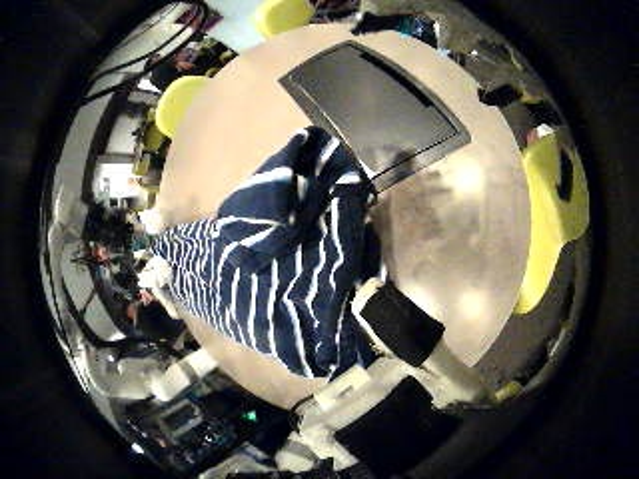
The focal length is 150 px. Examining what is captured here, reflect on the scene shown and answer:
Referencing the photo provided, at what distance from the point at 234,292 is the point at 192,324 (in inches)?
15.78

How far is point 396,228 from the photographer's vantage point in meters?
0.124

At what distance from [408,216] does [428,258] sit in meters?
0.042

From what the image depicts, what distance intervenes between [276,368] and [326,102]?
398mm

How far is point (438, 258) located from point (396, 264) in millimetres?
40

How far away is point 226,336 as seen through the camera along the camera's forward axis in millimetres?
255

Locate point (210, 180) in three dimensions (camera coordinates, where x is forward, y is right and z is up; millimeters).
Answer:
(226, -185, 98)

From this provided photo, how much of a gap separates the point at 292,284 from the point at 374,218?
96 mm

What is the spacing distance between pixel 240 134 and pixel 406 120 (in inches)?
8.80

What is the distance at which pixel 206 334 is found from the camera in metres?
0.304

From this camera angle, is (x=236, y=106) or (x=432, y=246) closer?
(x=432, y=246)

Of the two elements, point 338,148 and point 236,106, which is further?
point 236,106

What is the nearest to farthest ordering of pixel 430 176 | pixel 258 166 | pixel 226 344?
pixel 430 176, pixel 258 166, pixel 226 344

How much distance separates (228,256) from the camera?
14.1 centimetres

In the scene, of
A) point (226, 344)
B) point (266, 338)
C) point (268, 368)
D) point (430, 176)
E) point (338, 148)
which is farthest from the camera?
point (226, 344)

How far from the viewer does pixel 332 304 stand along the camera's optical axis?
0.096m

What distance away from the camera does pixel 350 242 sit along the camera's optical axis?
0.092m

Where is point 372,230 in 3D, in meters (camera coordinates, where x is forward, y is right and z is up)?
(0.112, 0.045, 0.004)

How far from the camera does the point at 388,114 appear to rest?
0.374ft

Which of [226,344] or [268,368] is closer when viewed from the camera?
[268,368]

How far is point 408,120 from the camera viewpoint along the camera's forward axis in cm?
10.7

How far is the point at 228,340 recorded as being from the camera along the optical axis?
25.5cm

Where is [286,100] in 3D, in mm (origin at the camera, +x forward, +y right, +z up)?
(155, -38, 180)
